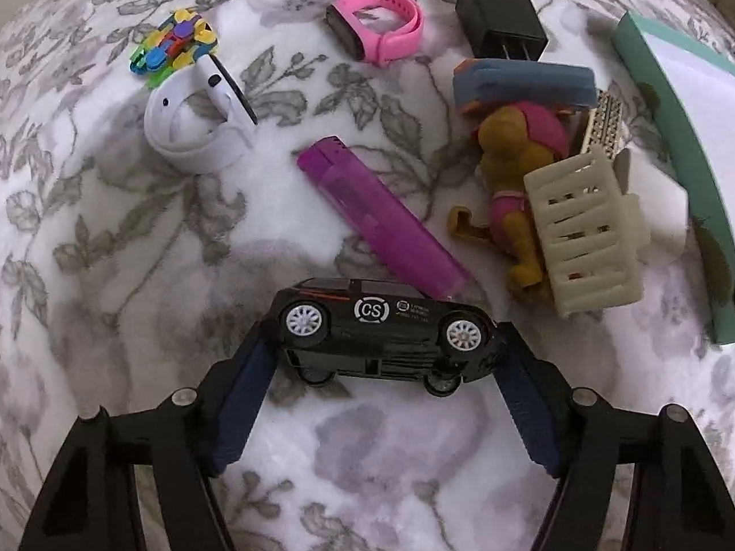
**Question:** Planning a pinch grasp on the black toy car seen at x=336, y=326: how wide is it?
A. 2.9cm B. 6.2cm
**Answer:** A

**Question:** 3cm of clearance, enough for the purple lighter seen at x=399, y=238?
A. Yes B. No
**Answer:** A

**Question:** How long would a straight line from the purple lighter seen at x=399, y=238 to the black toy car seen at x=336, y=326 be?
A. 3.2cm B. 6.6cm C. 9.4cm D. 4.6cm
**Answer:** D

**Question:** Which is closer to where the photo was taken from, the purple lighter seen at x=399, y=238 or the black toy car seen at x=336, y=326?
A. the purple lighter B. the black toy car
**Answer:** B

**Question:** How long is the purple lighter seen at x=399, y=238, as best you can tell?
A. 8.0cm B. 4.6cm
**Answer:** A

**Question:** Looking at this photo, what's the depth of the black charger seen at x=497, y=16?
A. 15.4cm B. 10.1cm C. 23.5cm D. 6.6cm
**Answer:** A

